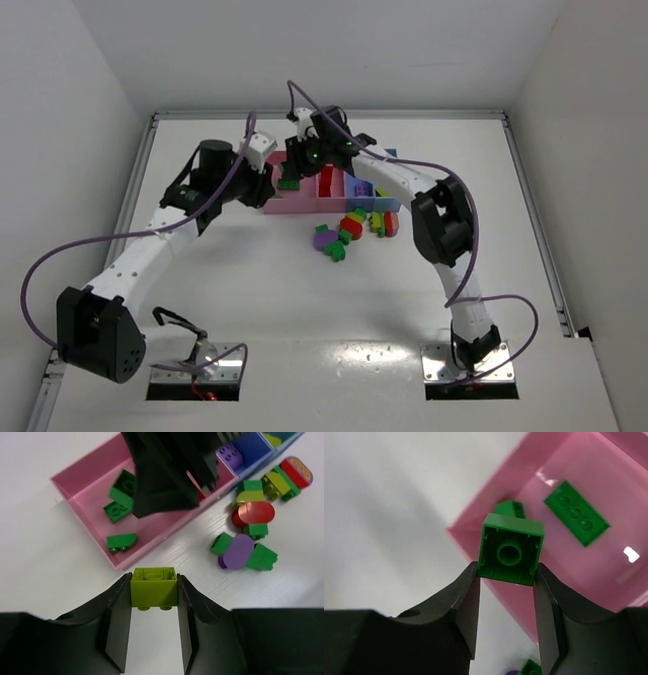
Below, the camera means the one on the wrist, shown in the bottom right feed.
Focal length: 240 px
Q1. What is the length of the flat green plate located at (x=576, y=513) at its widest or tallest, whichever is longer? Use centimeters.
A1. Around 6.3 centimeters long.

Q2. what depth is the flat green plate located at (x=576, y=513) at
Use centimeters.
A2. Depth: 23.6 centimeters.

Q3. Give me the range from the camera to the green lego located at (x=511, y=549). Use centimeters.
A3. 14.0 centimeters.

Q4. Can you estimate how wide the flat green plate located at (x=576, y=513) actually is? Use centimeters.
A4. Close to 3.1 centimeters.

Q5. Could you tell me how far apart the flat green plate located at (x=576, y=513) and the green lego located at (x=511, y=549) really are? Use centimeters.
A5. Close to 11.9 centimeters.

